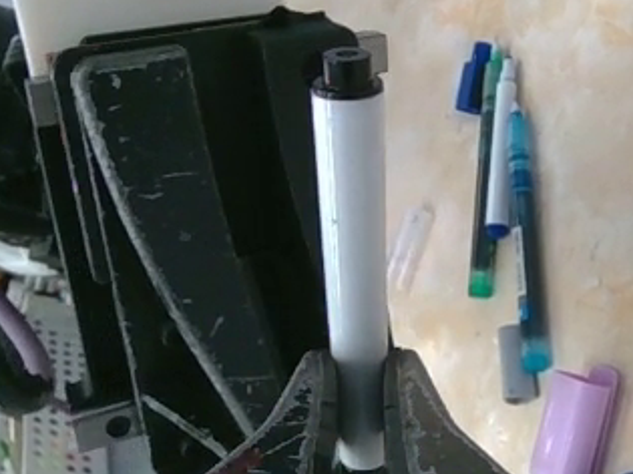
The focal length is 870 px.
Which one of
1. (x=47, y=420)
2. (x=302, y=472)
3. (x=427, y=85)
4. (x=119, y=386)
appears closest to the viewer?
(x=302, y=472)

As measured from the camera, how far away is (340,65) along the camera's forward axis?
0.114 metres

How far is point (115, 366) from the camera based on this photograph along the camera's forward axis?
0.207m

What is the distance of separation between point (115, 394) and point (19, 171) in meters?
0.082

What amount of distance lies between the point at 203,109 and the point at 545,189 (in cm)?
20.8

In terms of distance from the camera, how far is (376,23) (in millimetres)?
543

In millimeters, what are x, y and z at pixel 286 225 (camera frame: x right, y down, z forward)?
(-6, -2, 185)

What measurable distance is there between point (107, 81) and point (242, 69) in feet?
0.101

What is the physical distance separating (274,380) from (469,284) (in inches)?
9.53

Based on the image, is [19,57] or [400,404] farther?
[19,57]

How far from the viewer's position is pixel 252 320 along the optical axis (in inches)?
6.53

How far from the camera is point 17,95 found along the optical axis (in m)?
0.245

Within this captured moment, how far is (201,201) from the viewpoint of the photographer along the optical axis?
0.168 m

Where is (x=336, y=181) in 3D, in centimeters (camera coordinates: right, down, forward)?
(0.3, -0.8, 12.1)

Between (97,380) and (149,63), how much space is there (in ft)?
0.265

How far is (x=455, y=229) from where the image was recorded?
1.349 ft

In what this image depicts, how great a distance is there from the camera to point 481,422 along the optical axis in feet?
1.191

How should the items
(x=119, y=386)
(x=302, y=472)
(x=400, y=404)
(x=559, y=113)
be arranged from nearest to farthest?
1. (x=302, y=472)
2. (x=400, y=404)
3. (x=119, y=386)
4. (x=559, y=113)

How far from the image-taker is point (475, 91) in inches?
15.79

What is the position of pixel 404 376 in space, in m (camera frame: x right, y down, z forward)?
(0.013, 0.020, 0.124)

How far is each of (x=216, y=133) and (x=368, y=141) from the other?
0.239ft

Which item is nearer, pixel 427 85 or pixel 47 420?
pixel 427 85

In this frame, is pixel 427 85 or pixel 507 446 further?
pixel 427 85
